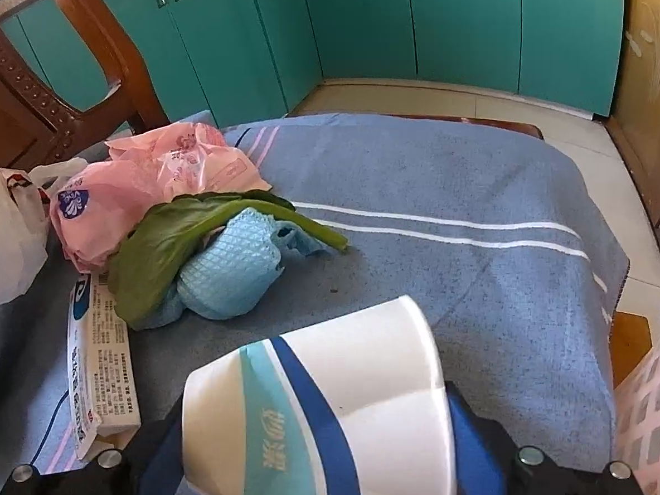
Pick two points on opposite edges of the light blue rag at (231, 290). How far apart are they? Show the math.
True span ≈ 3.4 cm
Edges: (201, 252), (249, 311)
Span in the image = √((249 - 201)² + (311 - 252)²) = 76 px
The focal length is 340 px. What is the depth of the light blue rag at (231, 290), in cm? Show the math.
Depth = focal length · true span / span in the image = 340 · 3.4 / 76 = 15.2 cm
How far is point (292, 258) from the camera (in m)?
0.184
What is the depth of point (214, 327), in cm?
16.9
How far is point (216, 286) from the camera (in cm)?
14.4
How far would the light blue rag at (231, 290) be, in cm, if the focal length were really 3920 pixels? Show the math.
Depth = focal length · true span / span in the image = 3920 · 3.4 / 76 = 175.4 cm
